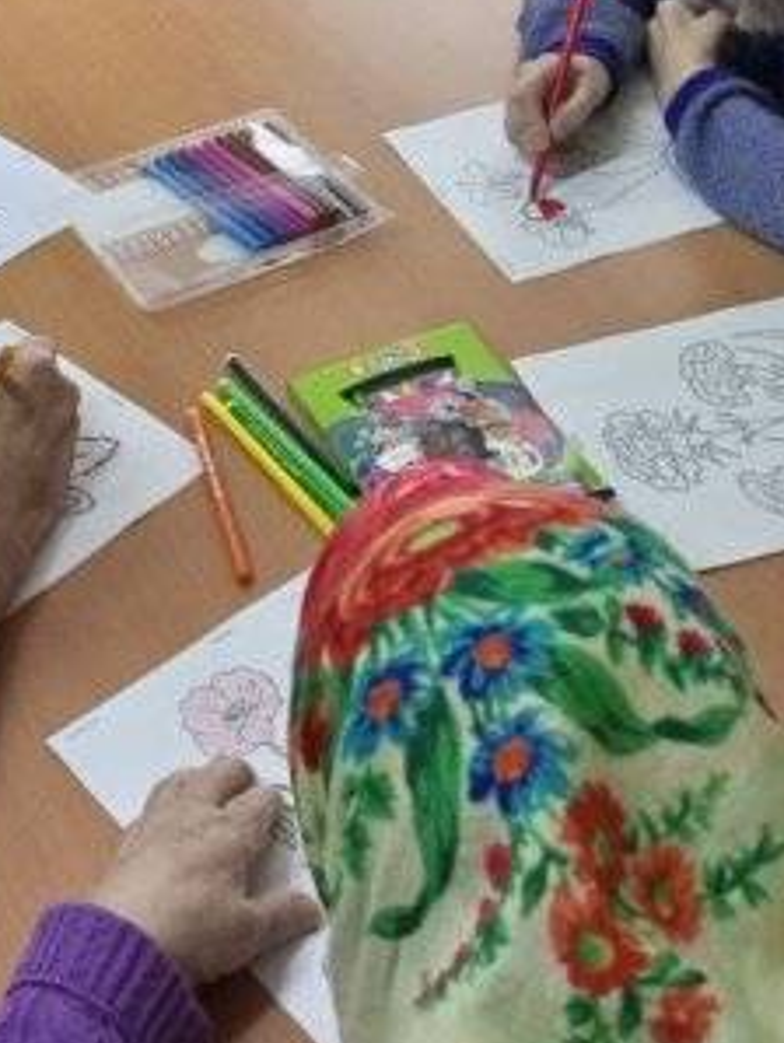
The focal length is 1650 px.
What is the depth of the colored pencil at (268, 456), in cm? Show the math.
Edges: (219, 383), (342, 516)
Real size across the line of sight ≈ 12.8 cm
Apparent size = √((342 - 219)² + (516 - 383)²) = 181 px
Depth = focal length · real size / apparent size = 1650 · 12.8 / 181 = 116.7 cm
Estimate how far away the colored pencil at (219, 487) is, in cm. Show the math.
Edges: (192, 404), (248, 589)
Real size across the line of sight ≈ 13.2 cm
Apparent size = √((248 - 192)² + (589 - 404)²) = 193 px
Depth = focal length · real size / apparent size = 1650 · 13.2 / 193 = 112.8 cm
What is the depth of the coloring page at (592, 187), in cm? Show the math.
Edges: (387, 137), (719, 222)
Real size across the line of sight ≈ 29.3 cm
Apparent size = √((719 - 387)² + (222 - 137)²) = 343 px
Depth = focal length · real size / apparent size = 1650 · 29.3 / 343 = 140.9 cm
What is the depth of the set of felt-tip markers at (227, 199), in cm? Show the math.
Edges: (92, 254), (346, 163)
Real size across the line of sight ≈ 22.8 cm
Apparent size = √((346 - 92)² + (254 - 163)²) = 270 px
Depth = focal length · real size / apparent size = 1650 · 22.8 / 270 = 139.3 cm
